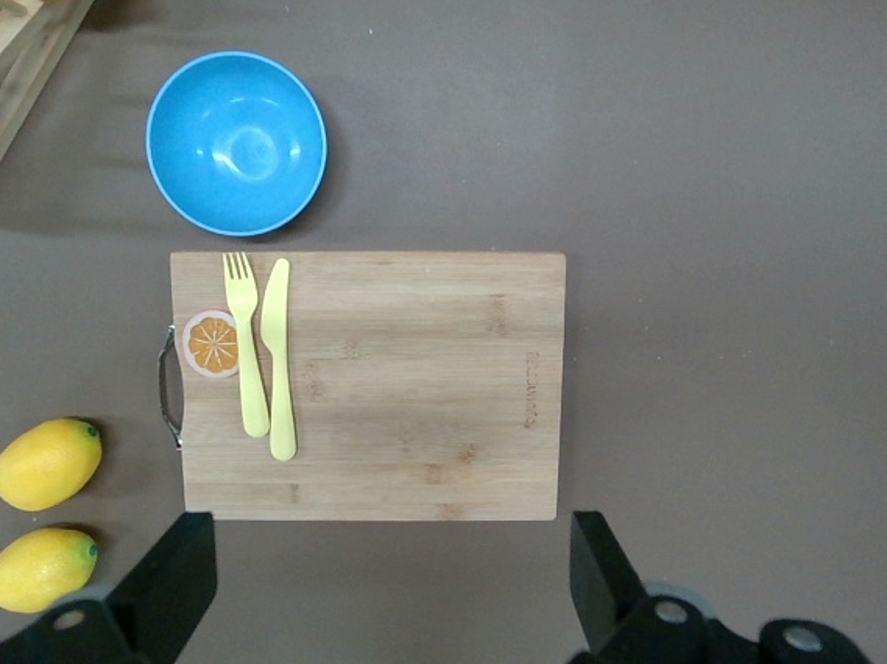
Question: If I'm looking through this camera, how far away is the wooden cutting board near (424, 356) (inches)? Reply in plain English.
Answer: The wooden cutting board near (424, 356) is at a depth of 20.1 inches.

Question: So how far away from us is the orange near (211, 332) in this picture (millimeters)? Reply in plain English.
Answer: In this image, the depth of the orange near (211, 332) is roughly 502 millimeters.

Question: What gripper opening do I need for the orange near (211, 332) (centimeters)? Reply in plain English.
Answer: The orange near (211, 332) is approximately 4.5 centimeters in width.

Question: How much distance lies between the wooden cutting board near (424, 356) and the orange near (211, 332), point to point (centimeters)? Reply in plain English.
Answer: Measured in 3D, the distance from the wooden cutting board near (424, 356) to the orange near (211, 332) is 17.9 centimeters.

